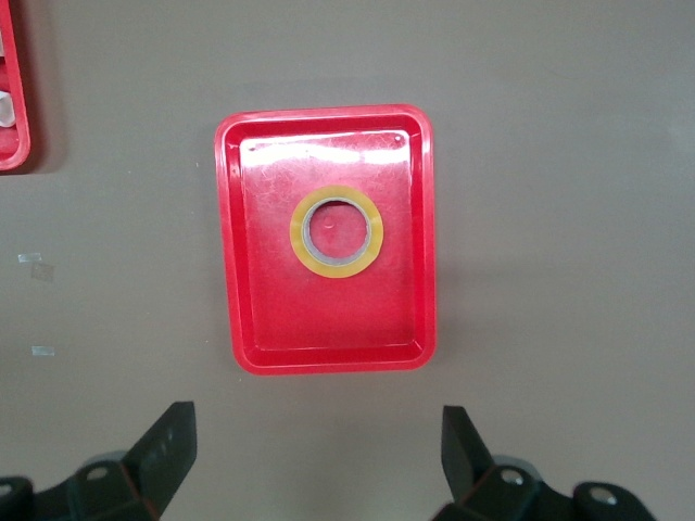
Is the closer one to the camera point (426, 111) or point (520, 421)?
point (426, 111)

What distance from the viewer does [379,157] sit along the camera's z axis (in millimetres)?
536

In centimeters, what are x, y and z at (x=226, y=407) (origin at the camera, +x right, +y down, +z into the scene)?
(-17.5, 20.5, 59.1)

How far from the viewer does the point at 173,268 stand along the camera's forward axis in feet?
1.846

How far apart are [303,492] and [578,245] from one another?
51.6 centimetres

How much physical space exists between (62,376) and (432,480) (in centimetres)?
54.8

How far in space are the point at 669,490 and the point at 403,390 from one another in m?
0.412

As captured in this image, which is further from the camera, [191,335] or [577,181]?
[191,335]

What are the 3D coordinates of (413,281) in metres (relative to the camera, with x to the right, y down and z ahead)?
(0.084, 0.026, 0.559)

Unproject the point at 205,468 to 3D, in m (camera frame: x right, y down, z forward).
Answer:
(-0.210, 0.300, 0.606)

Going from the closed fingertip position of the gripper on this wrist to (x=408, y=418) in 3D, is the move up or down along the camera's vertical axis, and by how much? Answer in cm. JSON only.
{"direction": "down", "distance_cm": 16.0}

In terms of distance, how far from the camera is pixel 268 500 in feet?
2.008

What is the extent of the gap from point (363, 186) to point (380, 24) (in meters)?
0.198

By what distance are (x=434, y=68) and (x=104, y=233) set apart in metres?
0.479

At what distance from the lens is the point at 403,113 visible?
0.502m

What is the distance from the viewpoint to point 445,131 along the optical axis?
1.742 ft

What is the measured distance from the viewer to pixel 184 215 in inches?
21.72

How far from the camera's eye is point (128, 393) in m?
0.590

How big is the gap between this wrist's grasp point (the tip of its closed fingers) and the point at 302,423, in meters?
0.465

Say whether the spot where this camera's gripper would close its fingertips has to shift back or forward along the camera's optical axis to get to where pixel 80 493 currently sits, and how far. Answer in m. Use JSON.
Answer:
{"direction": "back", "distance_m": 0.065}

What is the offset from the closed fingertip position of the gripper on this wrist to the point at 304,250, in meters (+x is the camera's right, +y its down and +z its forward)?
(-0.044, -0.074, 0.340)

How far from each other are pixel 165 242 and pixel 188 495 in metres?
0.374

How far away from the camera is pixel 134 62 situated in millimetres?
524

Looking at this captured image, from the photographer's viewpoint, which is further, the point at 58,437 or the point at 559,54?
the point at 58,437

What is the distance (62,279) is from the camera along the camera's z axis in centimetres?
56.7
